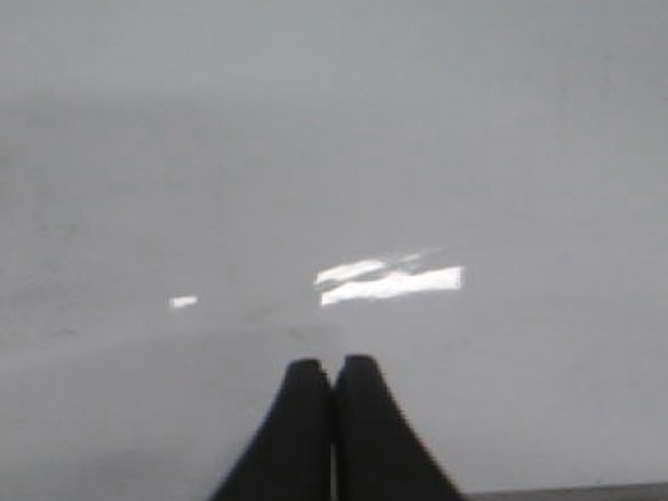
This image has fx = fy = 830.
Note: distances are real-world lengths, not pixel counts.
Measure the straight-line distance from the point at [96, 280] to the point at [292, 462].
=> 77 mm
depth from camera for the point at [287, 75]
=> 153 mm
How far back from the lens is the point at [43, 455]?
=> 152 mm
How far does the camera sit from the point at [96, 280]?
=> 151 mm
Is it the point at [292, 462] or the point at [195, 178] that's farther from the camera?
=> the point at [195, 178]
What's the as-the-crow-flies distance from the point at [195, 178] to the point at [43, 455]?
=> 56 mm
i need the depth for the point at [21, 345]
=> 151 mm
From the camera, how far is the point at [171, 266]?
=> 152 mm
